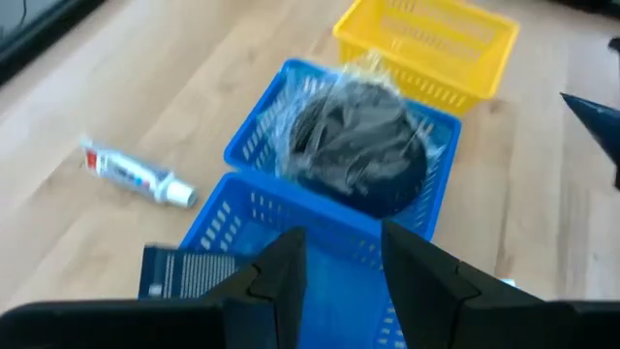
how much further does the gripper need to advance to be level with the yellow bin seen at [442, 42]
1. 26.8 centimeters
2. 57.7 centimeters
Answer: 1
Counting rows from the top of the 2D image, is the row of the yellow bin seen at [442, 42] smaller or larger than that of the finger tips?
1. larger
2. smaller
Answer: 2
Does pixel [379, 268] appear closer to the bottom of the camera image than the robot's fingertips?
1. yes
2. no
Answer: 1
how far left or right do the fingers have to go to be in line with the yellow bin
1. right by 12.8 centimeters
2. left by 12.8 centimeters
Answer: 1
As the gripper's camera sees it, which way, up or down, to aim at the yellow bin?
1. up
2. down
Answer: 1
